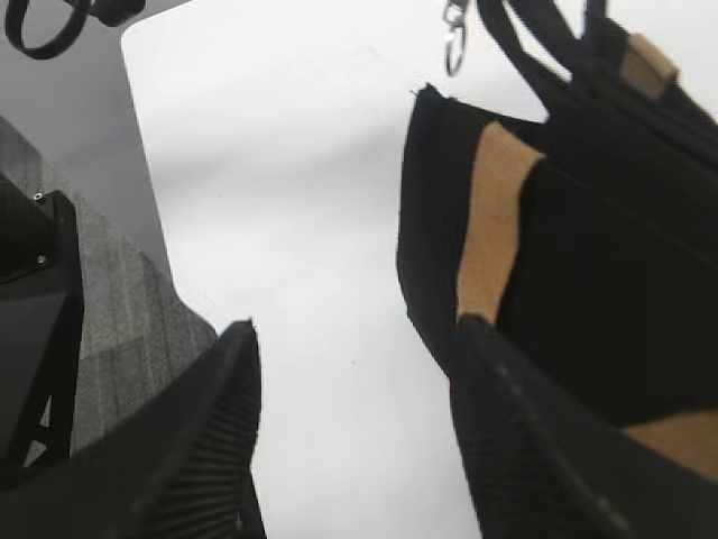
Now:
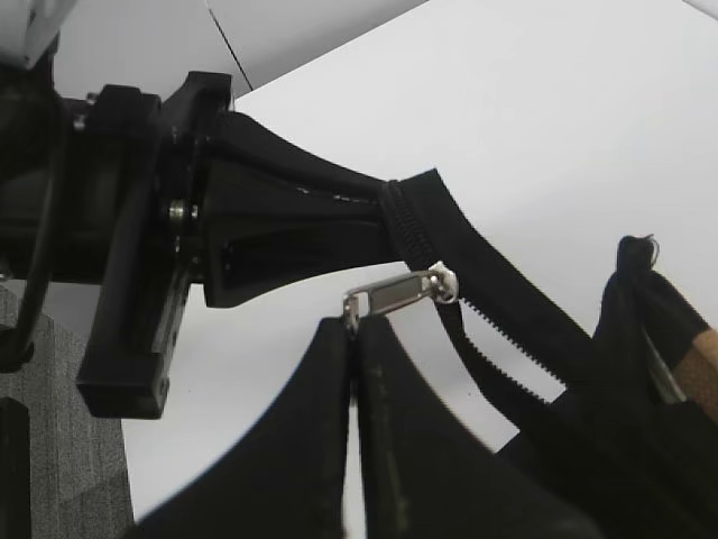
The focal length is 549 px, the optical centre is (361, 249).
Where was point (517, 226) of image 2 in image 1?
[510, 89]
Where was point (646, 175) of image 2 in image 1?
hidden
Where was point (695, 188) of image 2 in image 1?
hidden
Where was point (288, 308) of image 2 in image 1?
[311, 146]
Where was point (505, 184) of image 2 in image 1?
[503, 59]
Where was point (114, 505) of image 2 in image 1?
[104, 383]
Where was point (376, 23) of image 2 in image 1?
out of view
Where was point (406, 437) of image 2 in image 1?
on the gripper
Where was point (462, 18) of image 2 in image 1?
out of view
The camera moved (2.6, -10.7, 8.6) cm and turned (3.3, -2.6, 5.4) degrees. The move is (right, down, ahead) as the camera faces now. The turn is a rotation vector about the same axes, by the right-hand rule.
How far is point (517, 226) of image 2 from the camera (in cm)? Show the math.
Same point in image 1: (510, 89)
Lens distortion: small
With the camera's turn undone = (510, 89) rotated by (-3.3, 2.6, -5.4) degrees = (520, 107)
Disparity in y = 107 - 226 = -119 px
Pixels from centre = 107 - 249 = -142 px
Depth = (focal length * move down - pixels from centre * move ahead) / disparity = (549 * (-10.7) - (-142) * 8.6) / (-119) = (-5874.3 - (-1221.2)) / (-119) = -4653.1 / (-119) = 39.1 cm
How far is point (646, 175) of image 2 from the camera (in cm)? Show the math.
Same point in image 1: hidden, so can't triangulate
Depth by eye ≈ 38.4 cm
